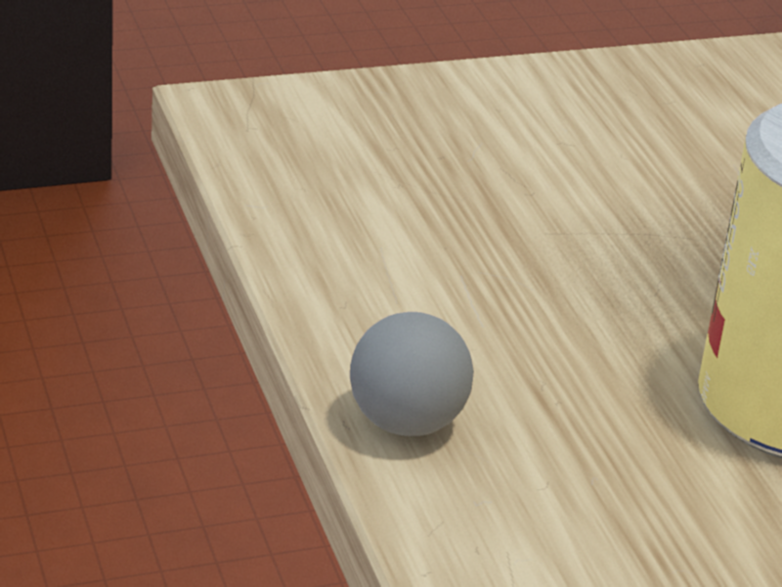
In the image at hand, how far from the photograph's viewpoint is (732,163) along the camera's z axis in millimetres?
923

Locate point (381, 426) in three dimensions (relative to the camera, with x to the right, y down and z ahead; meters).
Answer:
(-0.003, 0.045, 0.737)

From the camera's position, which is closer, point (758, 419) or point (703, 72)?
point (758, 419)

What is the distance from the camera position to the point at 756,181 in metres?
0.713

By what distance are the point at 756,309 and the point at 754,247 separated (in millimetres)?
22

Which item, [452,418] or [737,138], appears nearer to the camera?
[452,418]

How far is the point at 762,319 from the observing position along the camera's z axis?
0.728 metres

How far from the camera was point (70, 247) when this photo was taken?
8.206ft

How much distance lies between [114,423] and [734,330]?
1552mm

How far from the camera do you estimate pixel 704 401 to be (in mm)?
770

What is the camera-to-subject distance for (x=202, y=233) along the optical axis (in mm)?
879

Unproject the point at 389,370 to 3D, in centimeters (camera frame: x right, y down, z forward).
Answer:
(0.0, 2.6, 72.4)

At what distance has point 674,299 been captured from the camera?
2.733 ft

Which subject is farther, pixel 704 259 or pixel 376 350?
pixel 704 259

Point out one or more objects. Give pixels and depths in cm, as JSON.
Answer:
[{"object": "ball", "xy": [412, 374], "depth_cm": 72.2}]

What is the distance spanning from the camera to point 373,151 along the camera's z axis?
0.909 metres

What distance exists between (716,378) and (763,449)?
3.0cm

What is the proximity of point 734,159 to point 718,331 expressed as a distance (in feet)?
0.624
